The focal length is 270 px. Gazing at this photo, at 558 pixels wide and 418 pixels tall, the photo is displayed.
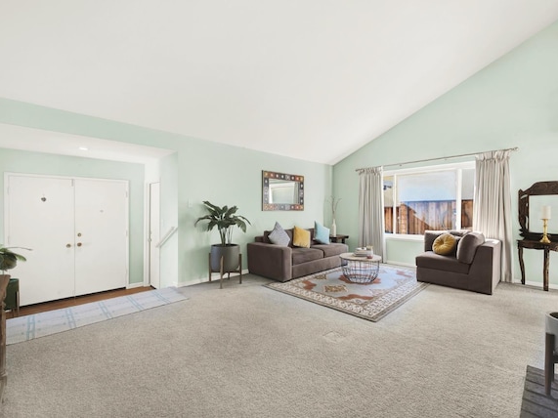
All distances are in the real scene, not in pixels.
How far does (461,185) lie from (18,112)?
6.88m

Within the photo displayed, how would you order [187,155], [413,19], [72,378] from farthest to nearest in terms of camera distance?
[187,155]
[413,19]
[72,378]

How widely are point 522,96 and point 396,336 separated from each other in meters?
4.64

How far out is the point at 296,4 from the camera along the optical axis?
278 cm

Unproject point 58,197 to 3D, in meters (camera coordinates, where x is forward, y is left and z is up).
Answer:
(4.35, 3.55, 0.18)

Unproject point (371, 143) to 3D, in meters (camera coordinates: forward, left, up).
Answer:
(6.40, -2.19, 1.56)

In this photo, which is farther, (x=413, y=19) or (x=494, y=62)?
(x=494, y=62)

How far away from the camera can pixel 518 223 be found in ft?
14.9

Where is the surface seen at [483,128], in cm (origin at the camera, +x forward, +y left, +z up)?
(486, -367, 145)

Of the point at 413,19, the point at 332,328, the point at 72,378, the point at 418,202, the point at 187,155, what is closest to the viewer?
the point at 72,378

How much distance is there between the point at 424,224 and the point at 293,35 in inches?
180

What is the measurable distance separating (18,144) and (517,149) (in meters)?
7.58

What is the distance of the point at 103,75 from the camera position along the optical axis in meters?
2.91

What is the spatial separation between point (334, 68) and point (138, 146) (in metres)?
3.04

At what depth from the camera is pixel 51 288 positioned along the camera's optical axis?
14.2 feet

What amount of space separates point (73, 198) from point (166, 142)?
1916mm

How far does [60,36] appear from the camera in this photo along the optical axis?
94.9 inches

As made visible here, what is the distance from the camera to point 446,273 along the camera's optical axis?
4230 mm

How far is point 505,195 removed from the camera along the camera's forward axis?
179 inches

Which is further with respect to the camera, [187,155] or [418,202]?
[418,202]

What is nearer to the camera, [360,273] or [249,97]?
[249,97]

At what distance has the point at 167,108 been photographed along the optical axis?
3.68m

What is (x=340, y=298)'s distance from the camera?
367cm
